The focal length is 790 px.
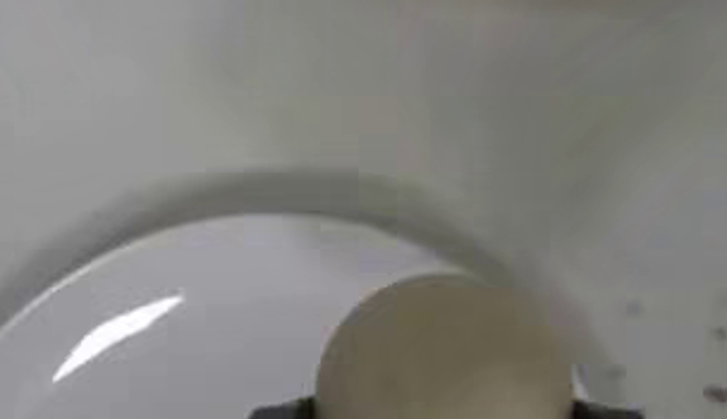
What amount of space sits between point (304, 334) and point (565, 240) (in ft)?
0.440

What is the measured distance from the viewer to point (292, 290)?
357mm

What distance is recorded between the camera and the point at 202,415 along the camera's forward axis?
0.357m

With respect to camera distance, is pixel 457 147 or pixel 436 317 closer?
pixel 436 317

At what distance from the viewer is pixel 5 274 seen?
36.5 cm

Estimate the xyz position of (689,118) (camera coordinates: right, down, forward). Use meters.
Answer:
(0.166, -0.046, 0.390)

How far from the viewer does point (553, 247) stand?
0.379 m

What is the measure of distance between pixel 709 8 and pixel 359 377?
0.961ft

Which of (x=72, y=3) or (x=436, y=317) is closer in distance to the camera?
(x=436, y=317)

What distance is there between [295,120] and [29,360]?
0.160 meters

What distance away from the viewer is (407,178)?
1.245 feet

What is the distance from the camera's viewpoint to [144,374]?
14.03 inches

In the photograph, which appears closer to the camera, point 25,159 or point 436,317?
point 436,317

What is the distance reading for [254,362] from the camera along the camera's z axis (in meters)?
0.360

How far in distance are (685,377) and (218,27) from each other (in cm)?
28.4

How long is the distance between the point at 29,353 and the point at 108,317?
36 mm

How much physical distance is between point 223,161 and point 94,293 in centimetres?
8.3

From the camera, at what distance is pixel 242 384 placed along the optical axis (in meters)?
0.359

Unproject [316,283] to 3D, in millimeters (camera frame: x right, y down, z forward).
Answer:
(-21, 34, 356)

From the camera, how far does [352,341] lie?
0.745 ft

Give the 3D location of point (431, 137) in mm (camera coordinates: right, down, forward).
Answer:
(34, -35, 383)
